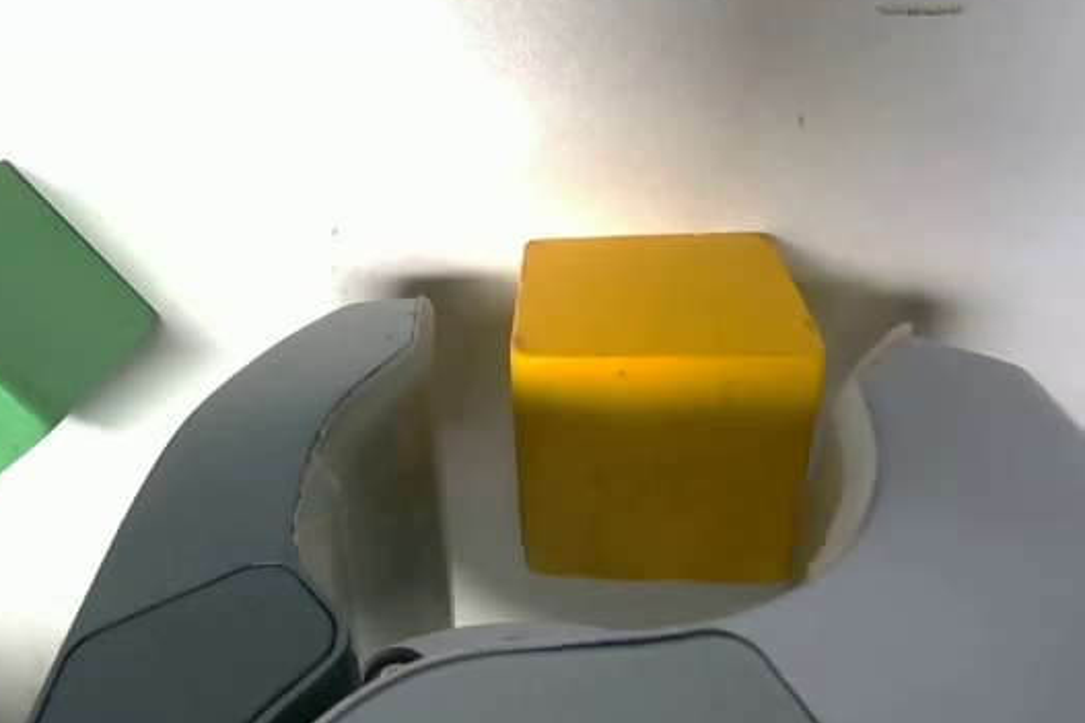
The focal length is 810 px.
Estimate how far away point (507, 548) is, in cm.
17.8
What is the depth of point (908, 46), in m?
0.11
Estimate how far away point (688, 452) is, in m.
0.11
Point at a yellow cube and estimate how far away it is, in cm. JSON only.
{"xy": [668, 404], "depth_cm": 10.4}
